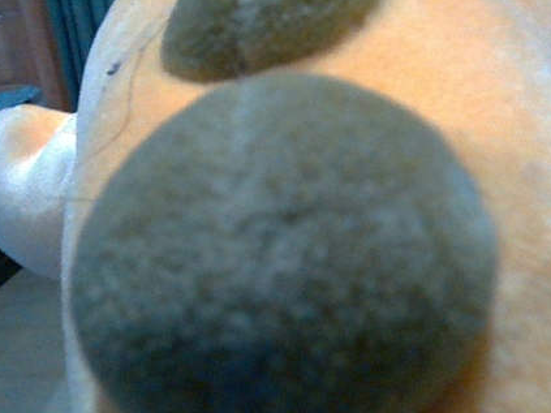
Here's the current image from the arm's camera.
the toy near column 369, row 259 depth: 56 millimetres
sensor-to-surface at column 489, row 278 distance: 60 millimetres
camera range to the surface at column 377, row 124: 62 millimetres
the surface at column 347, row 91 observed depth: 64 millimetres
